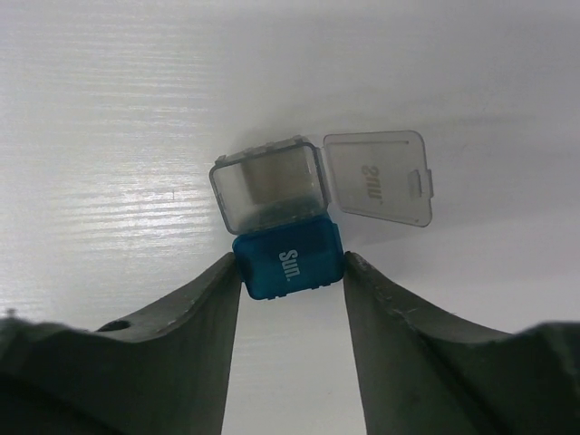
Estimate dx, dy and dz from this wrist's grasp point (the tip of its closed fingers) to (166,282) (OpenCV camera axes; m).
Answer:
(-0.057, 0.011, 0.011)

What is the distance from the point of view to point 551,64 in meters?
0.136

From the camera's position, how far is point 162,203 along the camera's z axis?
0.482ft

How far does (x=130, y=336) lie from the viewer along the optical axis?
63 mm

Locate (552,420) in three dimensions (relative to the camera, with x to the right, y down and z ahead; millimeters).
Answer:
(25, 19, 33)

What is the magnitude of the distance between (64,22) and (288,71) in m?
0.079

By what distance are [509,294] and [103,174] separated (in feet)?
0.637

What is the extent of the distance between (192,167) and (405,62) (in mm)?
92

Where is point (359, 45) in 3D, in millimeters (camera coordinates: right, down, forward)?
(24, -64, 130)

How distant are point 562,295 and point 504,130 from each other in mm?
95

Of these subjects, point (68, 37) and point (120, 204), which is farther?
point (120, 204)

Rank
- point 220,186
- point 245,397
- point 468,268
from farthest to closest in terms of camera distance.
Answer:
1. point 245,397
2. point 468,268
3. point 220,186

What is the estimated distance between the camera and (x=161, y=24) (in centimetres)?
12.4

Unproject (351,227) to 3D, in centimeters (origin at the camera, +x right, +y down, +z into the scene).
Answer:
(2.5, 0.3, 15.6)

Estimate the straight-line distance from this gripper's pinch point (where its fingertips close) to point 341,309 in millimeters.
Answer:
42

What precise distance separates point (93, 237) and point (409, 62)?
147 millimetres

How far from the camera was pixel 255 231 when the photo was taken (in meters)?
0.129

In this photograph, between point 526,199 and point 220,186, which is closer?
point 220,186

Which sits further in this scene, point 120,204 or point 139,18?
point 120,204

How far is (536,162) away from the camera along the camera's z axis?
0.150 meters

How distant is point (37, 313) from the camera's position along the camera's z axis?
16.2 centimetres

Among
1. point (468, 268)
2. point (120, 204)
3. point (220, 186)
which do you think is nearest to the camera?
point (220, 186)

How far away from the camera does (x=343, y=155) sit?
0.136 m

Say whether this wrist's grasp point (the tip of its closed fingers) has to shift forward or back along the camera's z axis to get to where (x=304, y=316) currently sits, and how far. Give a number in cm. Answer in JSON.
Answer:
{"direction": "forward", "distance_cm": 2.2}

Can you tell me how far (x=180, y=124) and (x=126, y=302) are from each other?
3.39 inches

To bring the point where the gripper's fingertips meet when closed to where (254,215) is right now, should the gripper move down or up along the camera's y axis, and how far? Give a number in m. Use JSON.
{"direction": "up", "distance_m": 0.018}

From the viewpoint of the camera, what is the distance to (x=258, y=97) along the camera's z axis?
13.5cm
